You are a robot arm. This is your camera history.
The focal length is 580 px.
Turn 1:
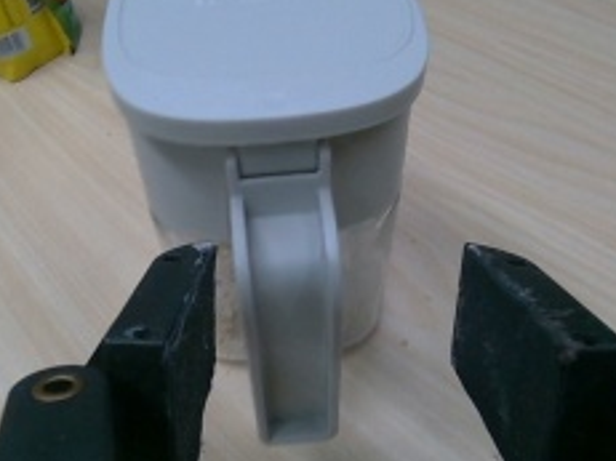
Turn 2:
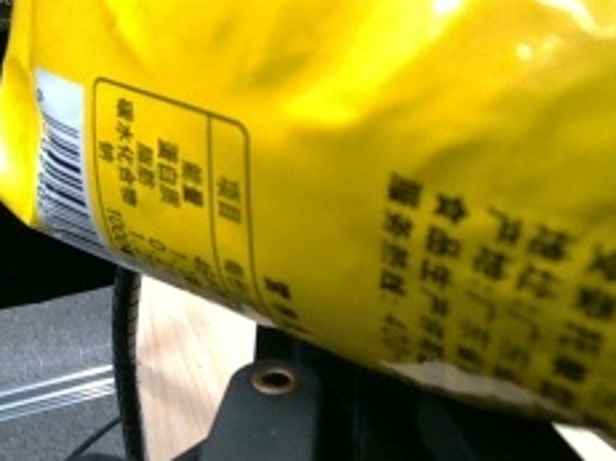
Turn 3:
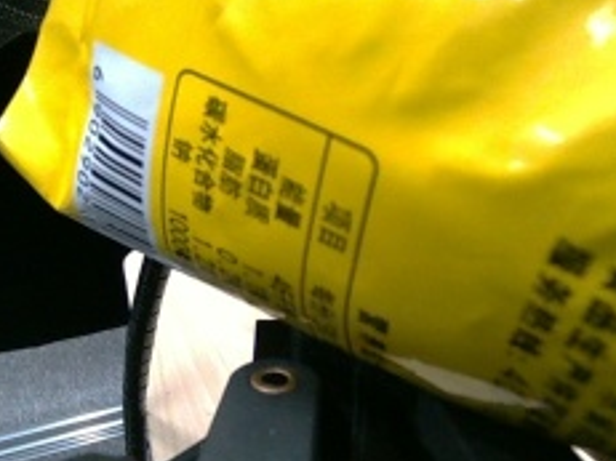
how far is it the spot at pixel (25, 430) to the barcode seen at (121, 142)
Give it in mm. 1290
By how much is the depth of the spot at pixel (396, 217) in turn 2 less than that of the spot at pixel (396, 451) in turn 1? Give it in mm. 116
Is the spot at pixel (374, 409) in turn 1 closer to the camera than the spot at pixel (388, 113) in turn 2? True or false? false
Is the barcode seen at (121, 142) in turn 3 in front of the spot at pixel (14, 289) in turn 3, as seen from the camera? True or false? true
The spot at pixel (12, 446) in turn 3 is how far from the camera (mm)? 1115
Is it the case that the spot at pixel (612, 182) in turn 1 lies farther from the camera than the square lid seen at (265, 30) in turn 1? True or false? true
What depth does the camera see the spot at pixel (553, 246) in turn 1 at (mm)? 240
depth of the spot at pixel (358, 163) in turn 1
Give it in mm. 143
